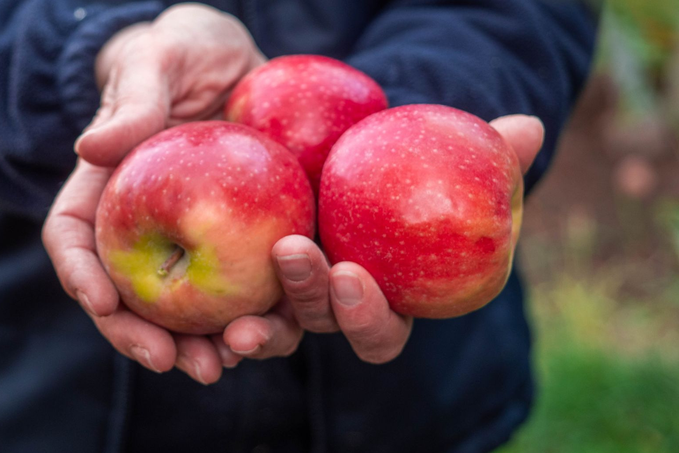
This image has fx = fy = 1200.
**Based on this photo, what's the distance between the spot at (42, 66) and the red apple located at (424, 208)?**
16.2 cm

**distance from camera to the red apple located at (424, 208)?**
43.4 cm

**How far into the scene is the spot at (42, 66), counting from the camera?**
47.9 cm

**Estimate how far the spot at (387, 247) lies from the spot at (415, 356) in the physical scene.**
11.4 cm

